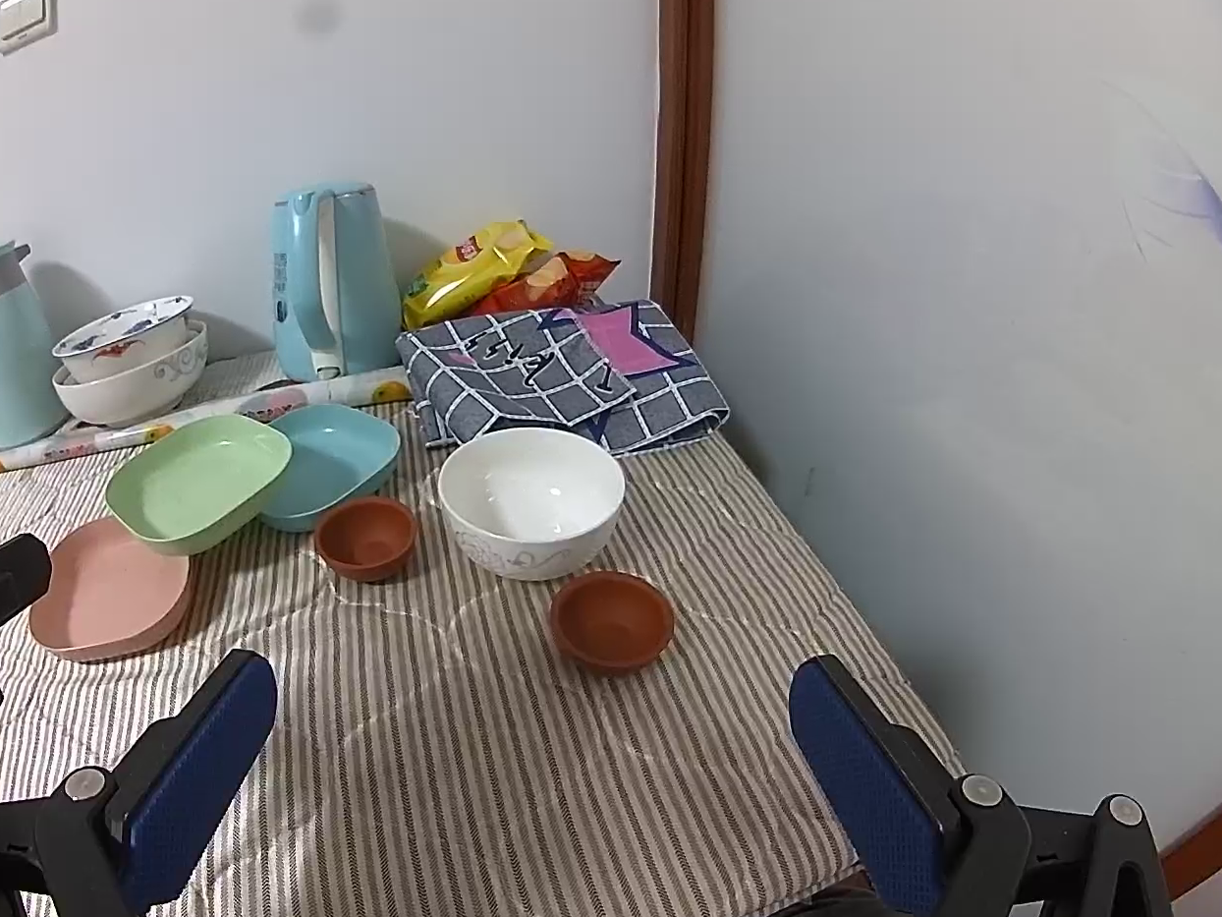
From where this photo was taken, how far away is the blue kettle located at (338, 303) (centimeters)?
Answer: 55.7 cm
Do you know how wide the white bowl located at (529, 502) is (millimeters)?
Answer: 118 mm
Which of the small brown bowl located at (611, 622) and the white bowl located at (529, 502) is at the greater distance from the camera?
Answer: The white bowl
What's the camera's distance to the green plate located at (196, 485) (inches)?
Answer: 16.8 in
